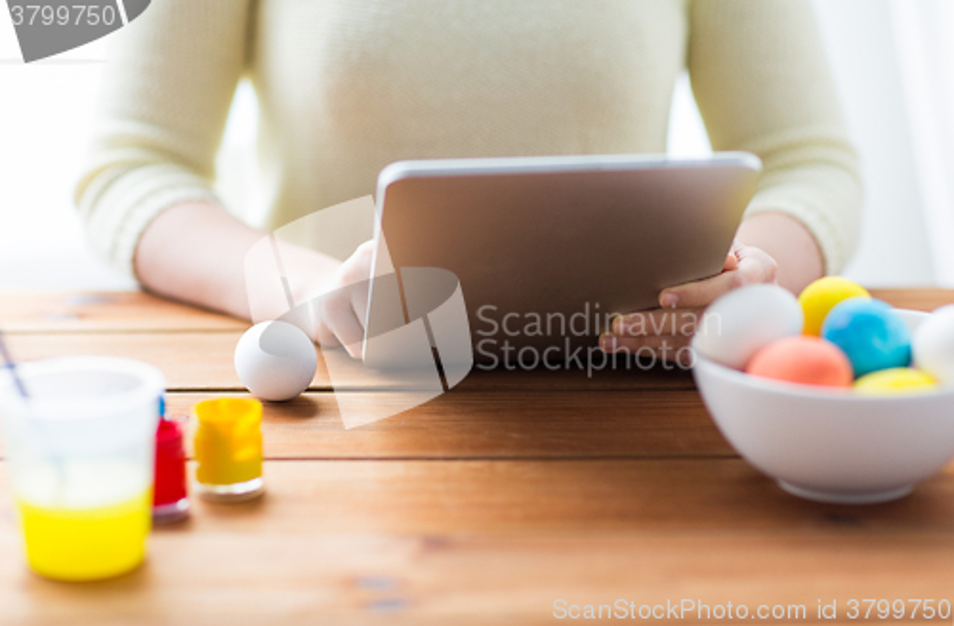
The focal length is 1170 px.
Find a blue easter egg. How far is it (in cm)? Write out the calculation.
Position in the image: (869, 334)
Opposite edges: (830, 312), (909, 359)
Size in pixels = √((909 - 830)² + (359 - 312)²) = 92 px
Actual size ≈ 4.3 cm
Depth = focal length × actual size / size in pixels = 1170 × 4.3 / 92 = 54.7 cm
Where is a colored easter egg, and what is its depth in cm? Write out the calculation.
Position in the image: (804, 363)
Opposite edges: (752, 357), (850, 367)
Size in pixels = √((850 - 752)² + (367 - 357)²) = 99 px
Actual size ≈ 4.3 cm
Depth = focal length × actual size / size in pixels = 1170 × 4.3 / 99 = 50.8 cm
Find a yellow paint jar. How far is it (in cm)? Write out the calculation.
Position in the image: (229, 449)
Opposite edges: (228, 397), (229, 500)
Size in pixels = √((229 - 228)² + (500 - 397)²) = 103 px
Actual size ≈ 4.8 cm
Depth = focal length × actual size / size in pixels = 1170 × 4.8 / 103 = 54.5 cm
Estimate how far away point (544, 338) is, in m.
0.748
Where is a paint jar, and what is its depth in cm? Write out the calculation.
Position in the image: (170, 474)
Opposite edges: (170, 420), (170, 521)
Size in pixels = 521 - 420 = 101 px
Actual size ≈ 4.6 cm
Depth = focal length × actual size / size in pixels = 1170 × 4.6 / 101 = 53.3 cm
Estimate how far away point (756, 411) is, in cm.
51.9
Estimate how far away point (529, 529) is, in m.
0.521
